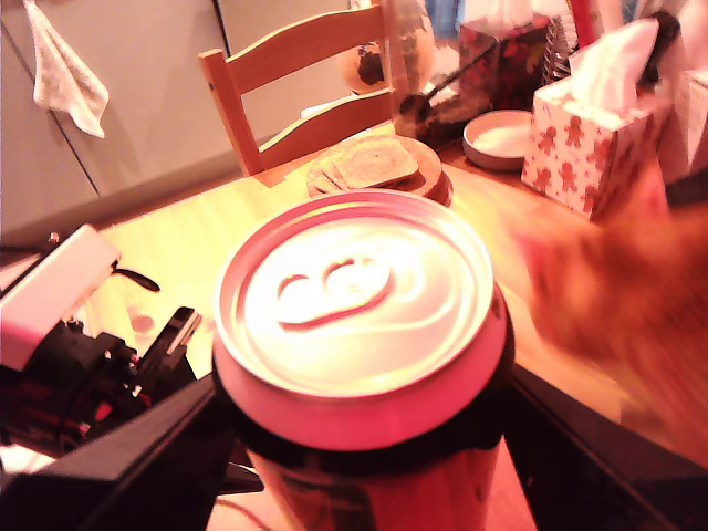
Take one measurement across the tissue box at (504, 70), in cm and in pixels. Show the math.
Real size ≈ 11.3 cm
Edge pixels: (504, 29), (504, 108)
Size in pixels = 108 − 29 = 79 px
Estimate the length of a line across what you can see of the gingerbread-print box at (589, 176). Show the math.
Real size ≈ 12.1 cm
Edge pixels: (583, 214), (601, 109)
Size in pixels = √((601 − 583)² + (214 − 109)²) = 107 px
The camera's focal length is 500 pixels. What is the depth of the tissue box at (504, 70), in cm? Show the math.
Distance from the camera = focal length × real size / size in pixels = 500 × 11.3 / 79 = 71.5 cm
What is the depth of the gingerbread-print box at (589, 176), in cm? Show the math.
Distance from the camera = focal length × real size / size in pixels = 500 × 12.1 / 107 = 56.5 cm
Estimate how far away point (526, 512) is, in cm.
37.9
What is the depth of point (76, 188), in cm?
176.7
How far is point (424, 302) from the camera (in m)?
0.097
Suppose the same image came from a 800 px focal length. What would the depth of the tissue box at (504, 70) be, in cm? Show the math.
Distance from the camera = focal length × real size / size in pixels = 800 × 11.3 / 79 = 114.4 cm
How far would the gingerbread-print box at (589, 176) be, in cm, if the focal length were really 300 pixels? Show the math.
Distance from the camera = focal length × real size / size in pixels = 300 × 12.1 / 107 = 33.9 cm
